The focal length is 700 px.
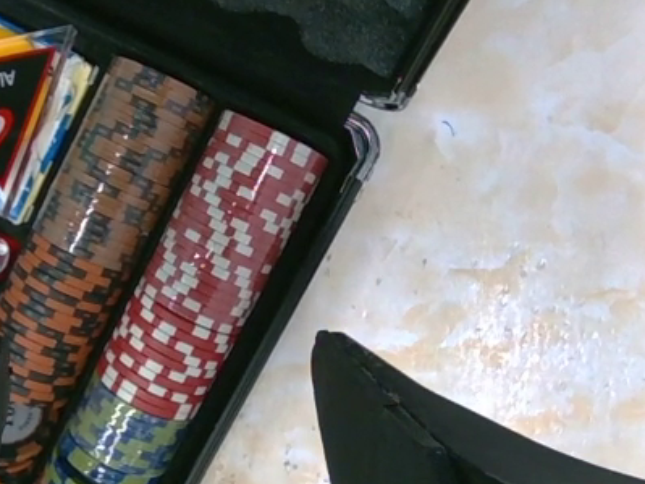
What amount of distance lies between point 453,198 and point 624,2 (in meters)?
0.089

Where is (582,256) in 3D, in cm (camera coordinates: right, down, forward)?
(9.1, 0.5, 27.2)

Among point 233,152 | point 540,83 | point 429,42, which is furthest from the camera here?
point 540,83

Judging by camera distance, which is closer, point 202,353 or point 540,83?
point 202,353

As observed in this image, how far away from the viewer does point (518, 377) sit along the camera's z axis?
274 millimetres

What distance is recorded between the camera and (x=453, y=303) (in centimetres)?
27.3

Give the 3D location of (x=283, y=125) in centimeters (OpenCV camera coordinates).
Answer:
(-1.3, -3.8, 23.0)

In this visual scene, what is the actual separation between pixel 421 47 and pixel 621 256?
0.128 m

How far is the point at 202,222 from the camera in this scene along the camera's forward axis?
22.6cm

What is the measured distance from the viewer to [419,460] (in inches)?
3.56

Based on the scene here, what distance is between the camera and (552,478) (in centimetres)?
7.8

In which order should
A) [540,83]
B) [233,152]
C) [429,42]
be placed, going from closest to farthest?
1. [429,42]
2. [233,152]
3. [540,83]

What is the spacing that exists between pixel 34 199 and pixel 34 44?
0.185 ft

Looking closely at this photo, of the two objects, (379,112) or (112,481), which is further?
(379,112)

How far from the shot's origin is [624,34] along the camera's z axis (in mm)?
270

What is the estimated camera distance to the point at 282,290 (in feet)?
0.793

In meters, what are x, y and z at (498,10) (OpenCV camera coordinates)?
(0.062, -0.083, 0.269)

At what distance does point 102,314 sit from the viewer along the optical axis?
0.788 feet

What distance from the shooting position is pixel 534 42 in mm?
270

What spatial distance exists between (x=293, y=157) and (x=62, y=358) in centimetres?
10.6

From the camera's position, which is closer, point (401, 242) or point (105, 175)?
point (105, 175)

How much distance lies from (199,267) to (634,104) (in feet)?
0.538

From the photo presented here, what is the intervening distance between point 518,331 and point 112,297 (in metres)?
0.148
